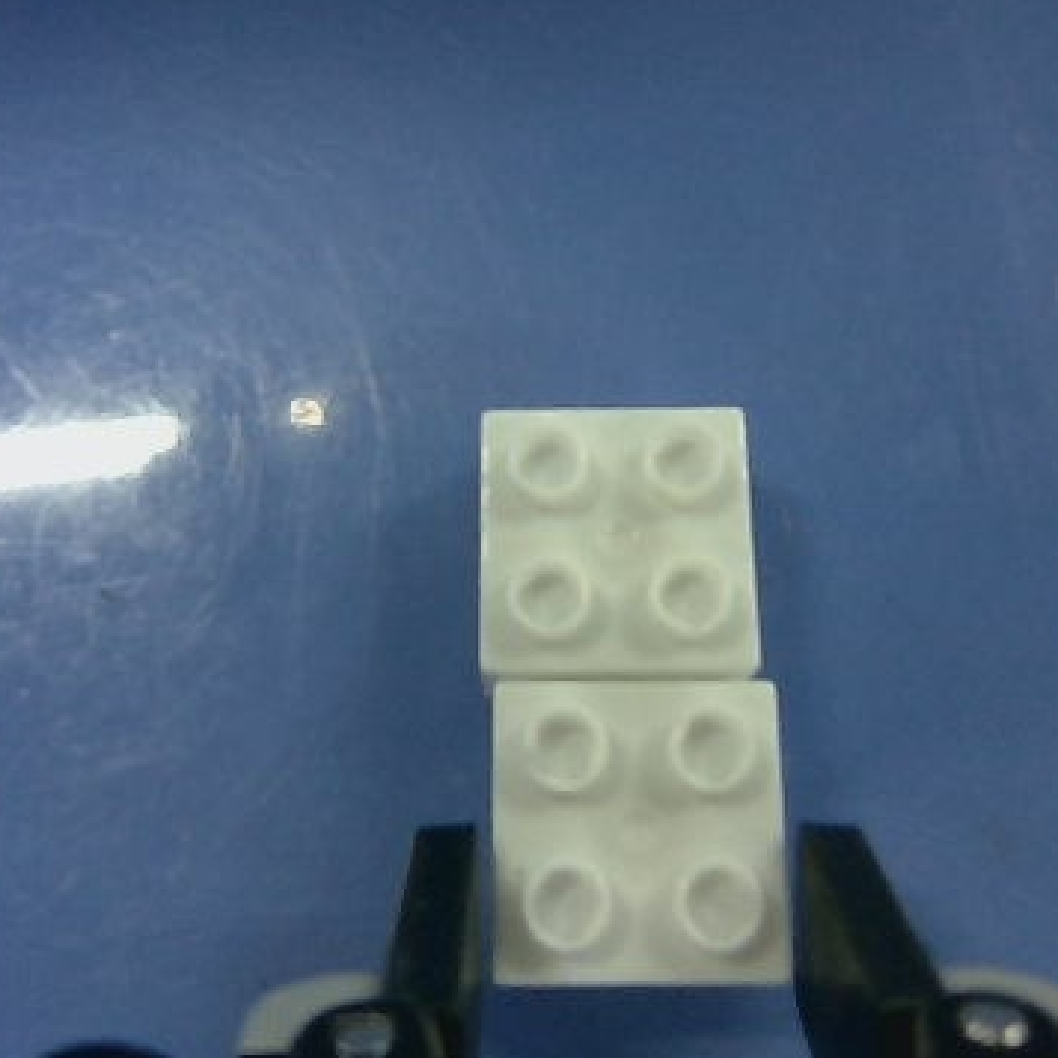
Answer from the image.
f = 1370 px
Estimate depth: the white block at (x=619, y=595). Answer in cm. ~16.2 centimetres
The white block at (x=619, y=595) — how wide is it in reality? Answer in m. ~0.032 metres
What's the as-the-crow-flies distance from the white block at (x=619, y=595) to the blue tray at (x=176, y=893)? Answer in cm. ~6.6 centimetres
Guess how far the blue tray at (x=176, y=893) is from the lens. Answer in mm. ~168 millimetres
